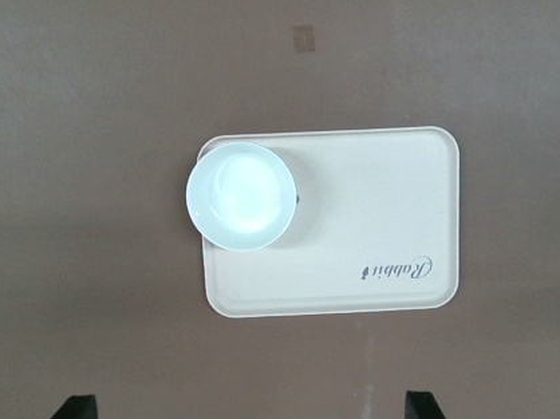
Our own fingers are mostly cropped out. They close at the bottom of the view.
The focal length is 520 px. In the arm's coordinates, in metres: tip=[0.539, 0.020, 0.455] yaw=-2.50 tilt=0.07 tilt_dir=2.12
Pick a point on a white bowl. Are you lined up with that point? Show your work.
White bowl: pixel (243, 194)
Where the gripper would land: (280, 200)
Error right in the image ≈ -0.042 m
Error up in the image ≈ 0.007 m
Image right, in the arm's axes = (cos(yaw), sin(yaw)) = (cos(-2.50), sin(-2.50)) = (-0.801, -0.598)
Image up, in the arm's axes = (-sin(yaw), cos(yaw)) = (0.598, -0.801)
Move = error right × image right + error up × image up = -0.042 × (-0.801, -0.598) + 0.007 × (0.598, -0.801) = (0.038, 0.020) m
Goal = tip + move = (0.539, 0.020) + (0.038, 0.020) = (0.577, 0.040) m
Length of the move = √(0.038² + 0.020²) = 0.043 m
Lined up (within 0.02 m)? 0.043 ≥ 0.02, so no
